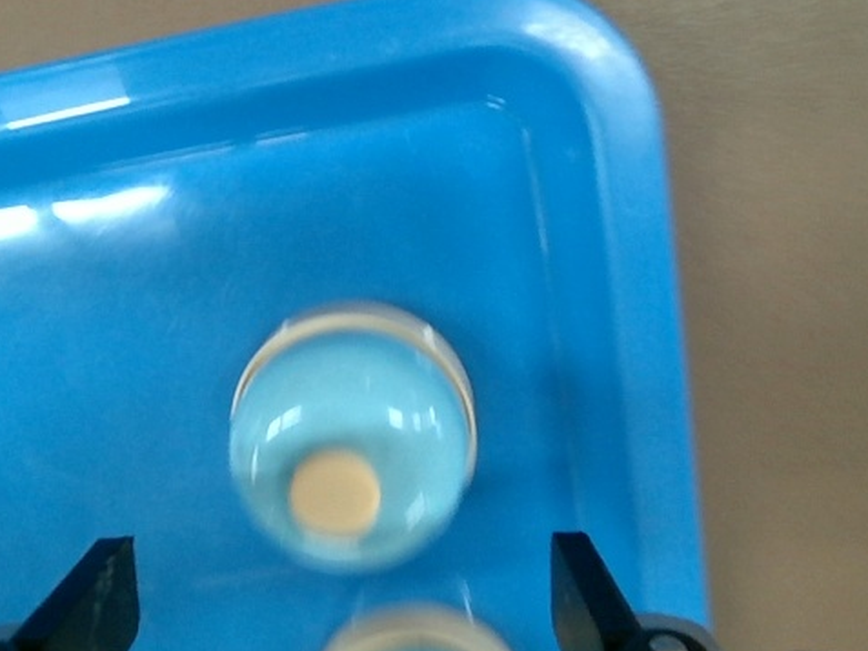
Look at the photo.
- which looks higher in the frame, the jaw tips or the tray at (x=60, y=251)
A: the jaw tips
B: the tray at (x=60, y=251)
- B
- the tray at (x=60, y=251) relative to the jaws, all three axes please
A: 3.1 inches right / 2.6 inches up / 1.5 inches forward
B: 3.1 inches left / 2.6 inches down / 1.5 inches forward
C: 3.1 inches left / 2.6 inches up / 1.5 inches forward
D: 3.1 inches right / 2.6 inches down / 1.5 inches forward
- C
